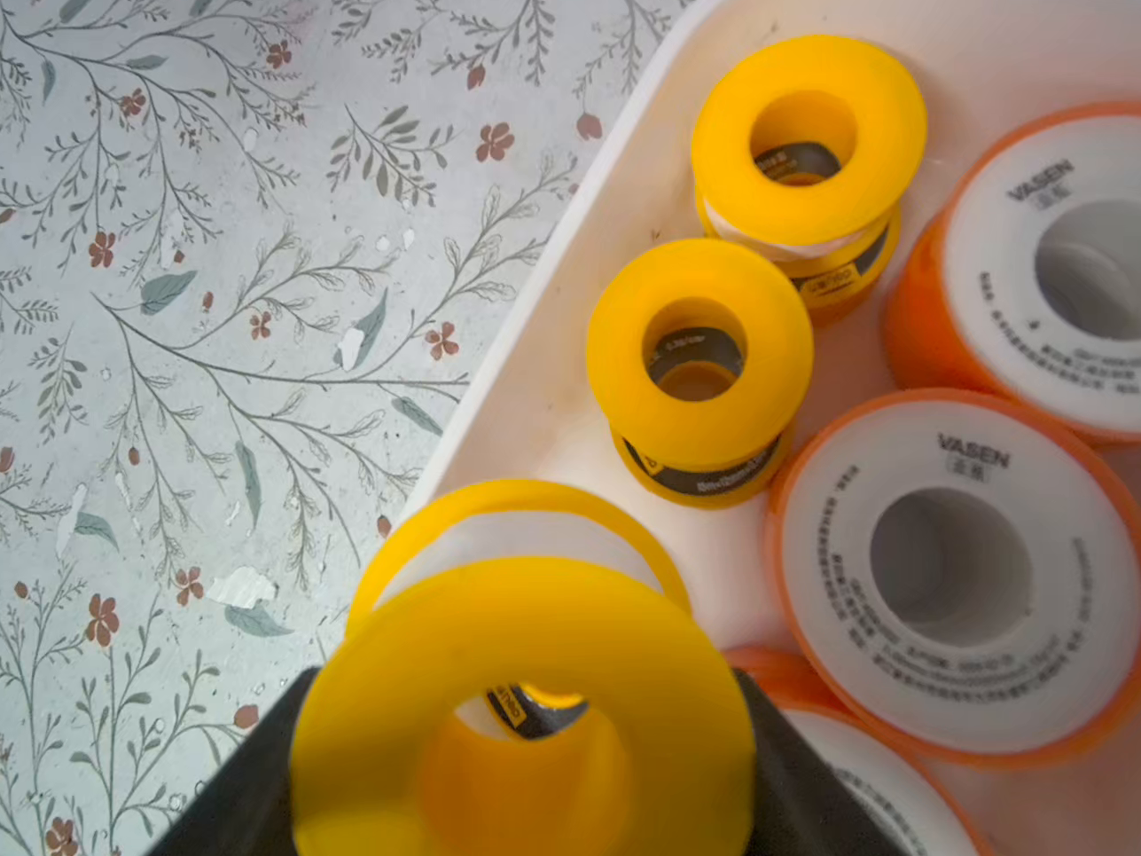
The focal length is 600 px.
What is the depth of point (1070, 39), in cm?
14.3
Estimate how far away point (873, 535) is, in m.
0.134
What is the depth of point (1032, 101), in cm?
15.6
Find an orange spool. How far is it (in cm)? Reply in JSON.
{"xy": [1134, 374], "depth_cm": 12.8}
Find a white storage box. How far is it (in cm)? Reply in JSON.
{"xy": [1016, 12], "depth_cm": 14.5}
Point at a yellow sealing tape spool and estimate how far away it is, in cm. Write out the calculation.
Pixel: (608, 814)
Edge pixels: (294, 733), (752, 733)
Size in the image = 752 − 294 = 458 px
Physical size ≈ 5.6 cm
Depth = focal length × physical size / size in the image = 600 × 5.6 / 458 = 7.3 cm
